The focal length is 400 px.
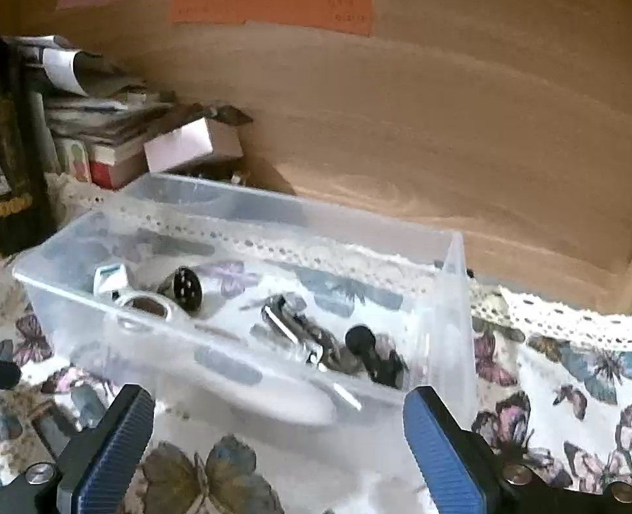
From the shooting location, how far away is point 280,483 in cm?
18.4

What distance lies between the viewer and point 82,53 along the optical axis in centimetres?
28.6

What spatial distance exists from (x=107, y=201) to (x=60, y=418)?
6.24 inches

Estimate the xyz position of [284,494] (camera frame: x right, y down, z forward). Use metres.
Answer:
(-0.014, 0.120, 0.179)

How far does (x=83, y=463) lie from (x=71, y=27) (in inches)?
20.49

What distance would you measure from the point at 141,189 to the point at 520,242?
361mm

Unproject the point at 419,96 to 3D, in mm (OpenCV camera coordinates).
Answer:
(95, -146, 338)

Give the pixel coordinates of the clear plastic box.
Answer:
(444, 316)

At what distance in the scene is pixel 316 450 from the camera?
19.5 cm

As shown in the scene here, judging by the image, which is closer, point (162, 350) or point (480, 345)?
point (162, 350)

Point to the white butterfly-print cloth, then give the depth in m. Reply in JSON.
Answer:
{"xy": [287, 512], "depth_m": 0.170}

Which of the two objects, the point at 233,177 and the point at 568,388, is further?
the point at 233,177

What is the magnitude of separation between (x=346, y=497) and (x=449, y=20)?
36.3cm

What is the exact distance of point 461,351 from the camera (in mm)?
183

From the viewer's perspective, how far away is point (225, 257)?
0.350m

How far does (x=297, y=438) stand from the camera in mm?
193

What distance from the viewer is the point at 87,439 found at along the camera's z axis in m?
0.075

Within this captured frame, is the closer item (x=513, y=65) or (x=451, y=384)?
(x=451, y=384)

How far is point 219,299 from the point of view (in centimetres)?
30.3
